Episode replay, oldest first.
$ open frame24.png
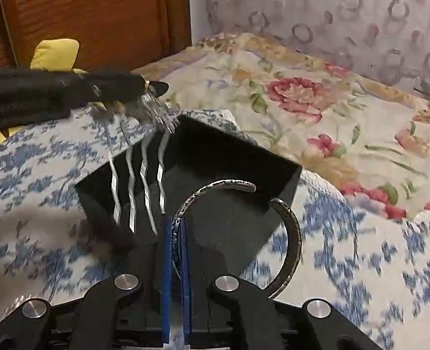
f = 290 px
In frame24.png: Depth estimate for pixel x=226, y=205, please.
0.269 m
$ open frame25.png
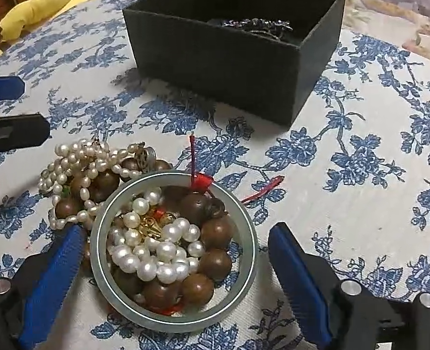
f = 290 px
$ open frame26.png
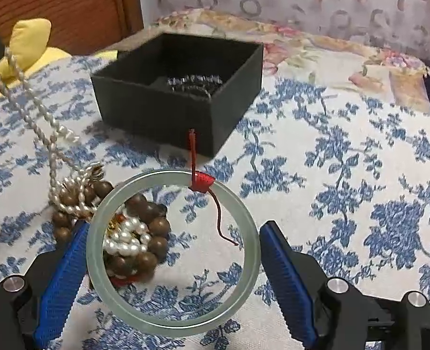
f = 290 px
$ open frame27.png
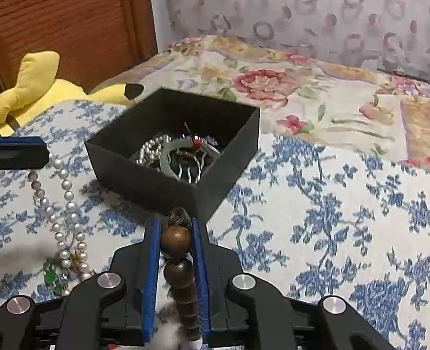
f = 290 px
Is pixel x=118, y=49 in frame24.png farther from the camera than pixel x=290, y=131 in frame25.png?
yes
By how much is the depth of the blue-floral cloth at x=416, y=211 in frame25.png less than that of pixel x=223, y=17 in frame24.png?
1.871 m
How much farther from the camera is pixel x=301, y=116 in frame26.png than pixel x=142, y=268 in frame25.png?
0.183 m
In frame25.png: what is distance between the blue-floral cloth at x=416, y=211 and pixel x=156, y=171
0.141 m
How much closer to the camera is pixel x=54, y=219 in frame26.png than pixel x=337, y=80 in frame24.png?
0.912 m
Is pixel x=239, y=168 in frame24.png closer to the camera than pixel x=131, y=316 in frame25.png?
no
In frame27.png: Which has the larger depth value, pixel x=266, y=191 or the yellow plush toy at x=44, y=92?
the yellow plush toy at x=44, y=92
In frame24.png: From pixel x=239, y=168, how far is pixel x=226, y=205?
0.037 m
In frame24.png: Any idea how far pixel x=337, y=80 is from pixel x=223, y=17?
1.292 m
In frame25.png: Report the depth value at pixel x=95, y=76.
0.223 m
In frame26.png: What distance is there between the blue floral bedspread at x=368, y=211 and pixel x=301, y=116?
0.125 m
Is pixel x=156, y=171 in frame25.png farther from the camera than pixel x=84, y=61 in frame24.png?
no
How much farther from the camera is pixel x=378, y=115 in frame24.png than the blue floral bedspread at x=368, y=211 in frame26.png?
0.724 m
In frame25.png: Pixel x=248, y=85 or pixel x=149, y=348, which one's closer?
pixel x=149, y=348
